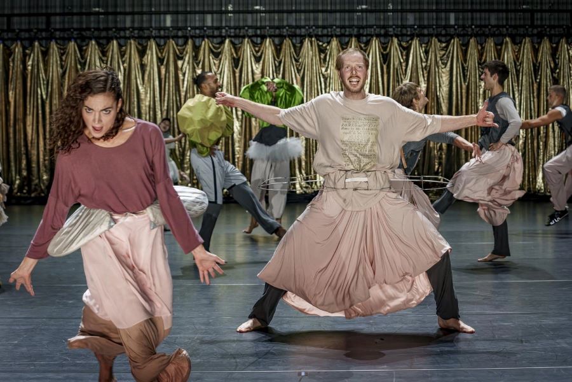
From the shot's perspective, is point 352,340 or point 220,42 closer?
point 352,340

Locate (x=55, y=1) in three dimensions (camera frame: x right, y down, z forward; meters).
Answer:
(-3.38, -2.77, 11.43)

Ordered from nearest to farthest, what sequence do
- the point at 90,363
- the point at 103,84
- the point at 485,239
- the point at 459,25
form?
the point at 103,84 → the point at 90,363 → the point at 485,239 → the point at 459,25

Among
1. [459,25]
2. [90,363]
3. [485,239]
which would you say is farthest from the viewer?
[459,25]

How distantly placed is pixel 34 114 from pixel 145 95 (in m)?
1.70

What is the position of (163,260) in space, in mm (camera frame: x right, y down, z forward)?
(-401, 226, 2557)

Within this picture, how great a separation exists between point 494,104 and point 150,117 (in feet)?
22.2

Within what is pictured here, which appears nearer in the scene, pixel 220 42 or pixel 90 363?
pixel 90 363

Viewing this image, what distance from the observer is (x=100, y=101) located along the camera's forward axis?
2451mm

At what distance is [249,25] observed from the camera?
11414 mm

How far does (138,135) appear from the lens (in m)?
2.47

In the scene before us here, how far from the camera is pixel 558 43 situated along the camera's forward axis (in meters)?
11.1

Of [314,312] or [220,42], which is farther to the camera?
[220,42]

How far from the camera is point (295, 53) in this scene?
36.8 feet

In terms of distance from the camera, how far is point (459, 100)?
11250 millimetres

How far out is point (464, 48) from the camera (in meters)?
11.2

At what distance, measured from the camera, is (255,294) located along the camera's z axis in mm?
4551

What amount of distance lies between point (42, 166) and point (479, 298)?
870 cm

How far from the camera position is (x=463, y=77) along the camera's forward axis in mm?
11203

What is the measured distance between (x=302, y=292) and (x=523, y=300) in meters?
1.47

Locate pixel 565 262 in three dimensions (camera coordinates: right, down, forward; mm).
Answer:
(2000, 511, 5566)

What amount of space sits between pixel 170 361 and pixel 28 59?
9866 millimetres

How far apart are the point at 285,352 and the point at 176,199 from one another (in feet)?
3.43
